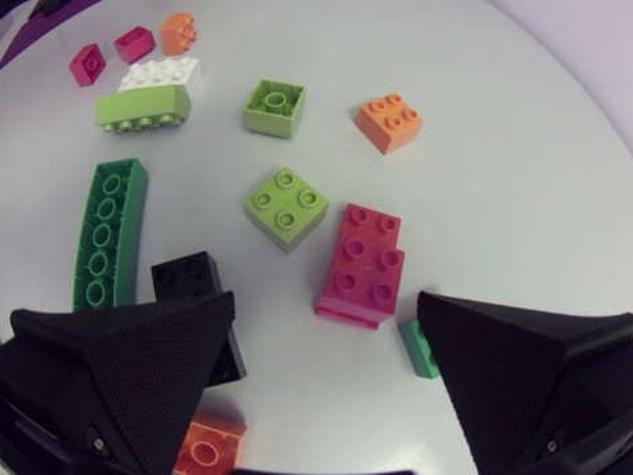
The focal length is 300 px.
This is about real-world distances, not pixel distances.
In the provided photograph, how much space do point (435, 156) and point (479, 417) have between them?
0.565 ft

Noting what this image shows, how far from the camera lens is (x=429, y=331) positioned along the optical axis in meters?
0.10

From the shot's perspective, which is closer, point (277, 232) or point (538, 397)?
point (538, 397)

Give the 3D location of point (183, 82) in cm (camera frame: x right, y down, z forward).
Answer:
(-9.6, -10.8, 17.8)

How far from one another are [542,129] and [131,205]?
0.35 metres

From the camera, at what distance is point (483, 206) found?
181 mm

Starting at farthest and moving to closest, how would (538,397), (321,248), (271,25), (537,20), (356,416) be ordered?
(537,20) > (271,25) > (321,248) > (356,416) > (538,397)

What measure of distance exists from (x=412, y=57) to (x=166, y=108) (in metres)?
0.22

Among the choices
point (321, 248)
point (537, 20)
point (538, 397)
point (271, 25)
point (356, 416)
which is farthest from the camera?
point (537, 20)

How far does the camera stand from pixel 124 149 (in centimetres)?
17.7

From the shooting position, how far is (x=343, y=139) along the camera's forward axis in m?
0.19

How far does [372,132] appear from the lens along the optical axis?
184 millimetres

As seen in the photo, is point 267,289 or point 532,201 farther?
point 532,201

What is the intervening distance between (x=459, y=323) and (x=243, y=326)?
4.14 inches

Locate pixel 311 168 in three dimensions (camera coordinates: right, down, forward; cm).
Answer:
(-0.3, -4.2, 18.1)

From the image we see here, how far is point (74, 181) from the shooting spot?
0.543ft

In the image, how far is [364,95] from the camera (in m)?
0.21

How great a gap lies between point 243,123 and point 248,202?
74mm

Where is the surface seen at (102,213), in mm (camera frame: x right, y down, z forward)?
(-124, -12, 141)

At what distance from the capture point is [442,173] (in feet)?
0.62

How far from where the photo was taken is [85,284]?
0.13 m

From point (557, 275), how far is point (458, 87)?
0.592 feet
